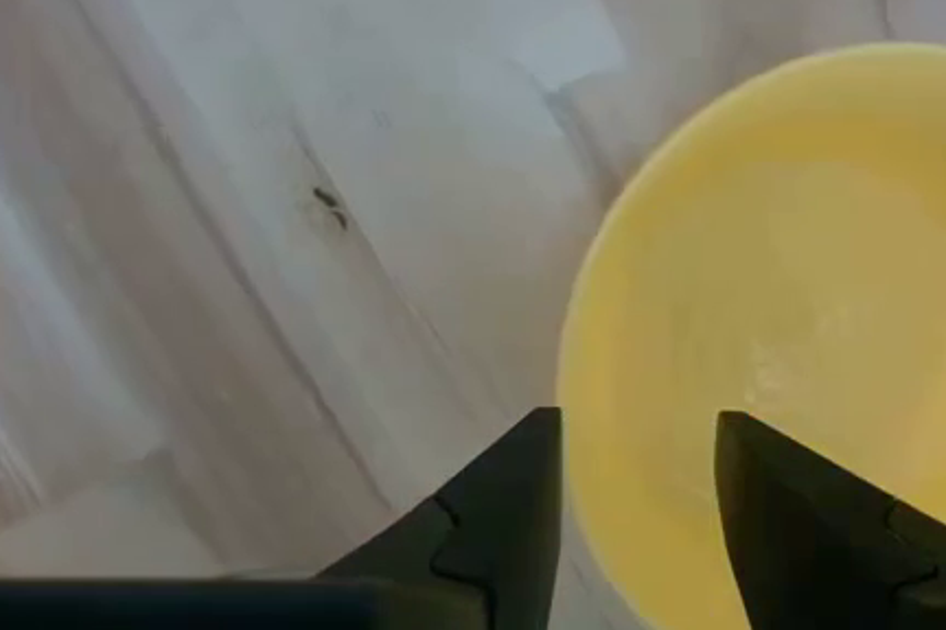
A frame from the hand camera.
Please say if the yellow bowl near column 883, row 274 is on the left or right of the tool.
Right
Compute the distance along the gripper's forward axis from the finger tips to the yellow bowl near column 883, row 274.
~7.1 centimetres
